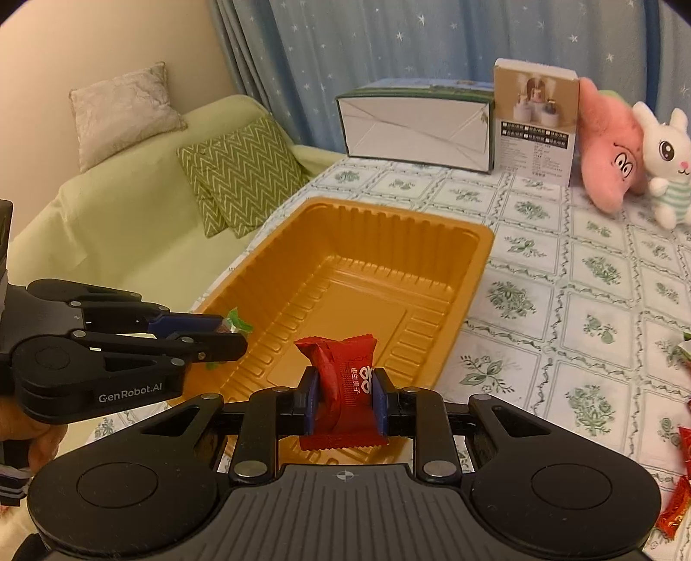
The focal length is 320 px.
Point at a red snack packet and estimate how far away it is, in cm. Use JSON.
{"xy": [344, 423], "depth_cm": 12.6}
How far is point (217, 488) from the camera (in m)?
0.050
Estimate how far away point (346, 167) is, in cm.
55.4
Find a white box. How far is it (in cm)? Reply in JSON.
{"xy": [426, 121], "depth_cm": 45.6}
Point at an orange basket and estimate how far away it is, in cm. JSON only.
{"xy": [344, 269], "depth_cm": 36.9}
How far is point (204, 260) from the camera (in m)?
1.049
